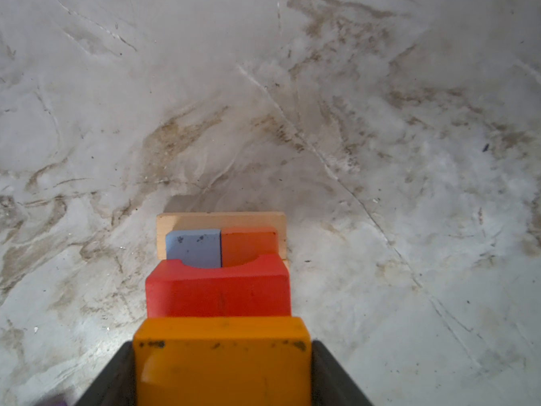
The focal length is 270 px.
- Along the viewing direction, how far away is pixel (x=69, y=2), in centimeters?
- 14.5 centimeters
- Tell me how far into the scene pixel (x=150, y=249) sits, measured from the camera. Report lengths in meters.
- 0.161 meters
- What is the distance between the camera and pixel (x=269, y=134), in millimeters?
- 166 millimeters
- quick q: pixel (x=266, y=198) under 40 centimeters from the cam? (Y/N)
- Y
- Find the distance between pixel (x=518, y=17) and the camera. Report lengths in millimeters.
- 181 millimeters
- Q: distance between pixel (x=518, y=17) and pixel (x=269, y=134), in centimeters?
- 15.3 centimeters
